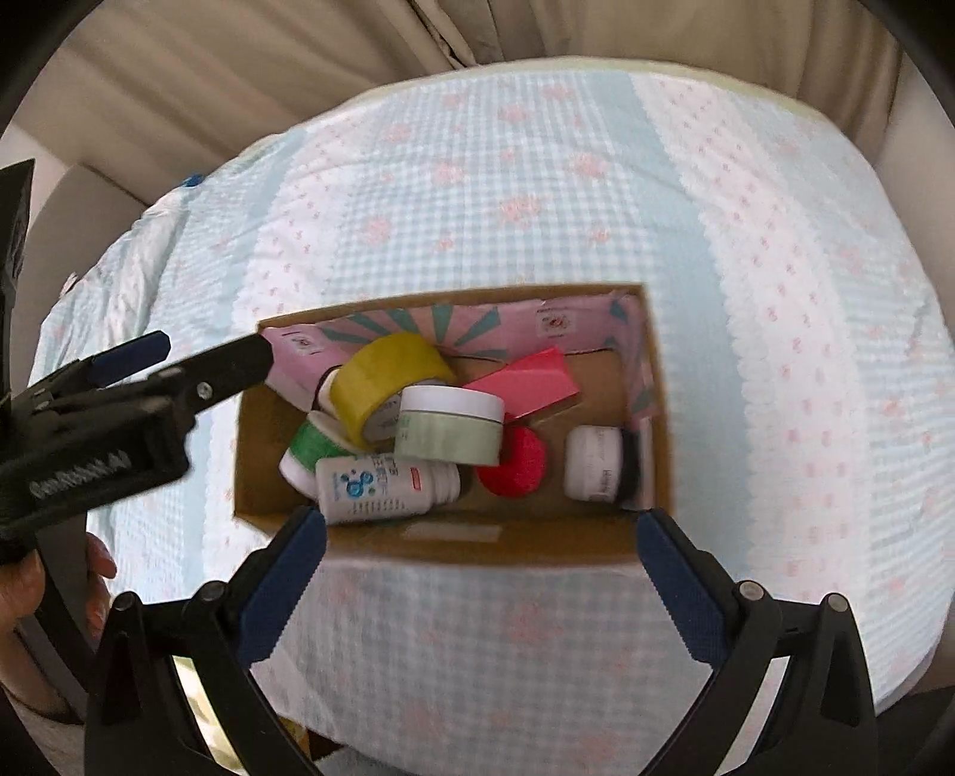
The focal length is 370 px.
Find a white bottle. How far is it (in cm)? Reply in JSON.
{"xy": [382, 486], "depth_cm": 24.2}
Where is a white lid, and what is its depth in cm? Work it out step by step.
Position in the image: (449, 400)
Endpoints: (401, 396), (504, 408)
Apparent size = sqrt((504 - 401)^2 + (408 - 396)^2) = 104 px
Real size ≈ 6.4 cm
Distance from the camera = focal length * real size / apparent size = 370 * 6.4 / 104 = 22.8 cm
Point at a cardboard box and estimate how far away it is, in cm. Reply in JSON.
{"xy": [542, 529], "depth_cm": 24.2}
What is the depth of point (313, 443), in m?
0.27
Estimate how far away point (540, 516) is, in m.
0.28
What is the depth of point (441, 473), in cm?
26.8
